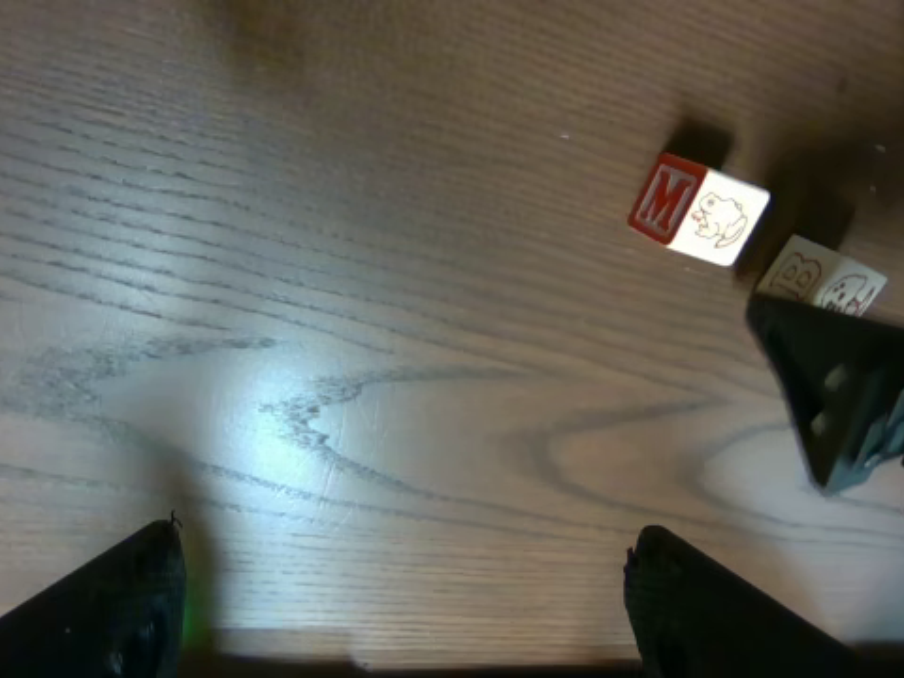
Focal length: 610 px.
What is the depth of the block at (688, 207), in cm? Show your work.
Actual span ≈ 4.1 cm
Endpoints: (643, 190), (750, 232)
Span in pixels = √((750 − 643)² + (232 − 190)²) = 115 px
Distance from the camera = focal length × actual span / span in pixels = 610 × 4.1 / 115 = 21.7 cm
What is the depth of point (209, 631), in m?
0.30
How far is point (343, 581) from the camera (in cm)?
30.2
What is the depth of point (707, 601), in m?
0.07
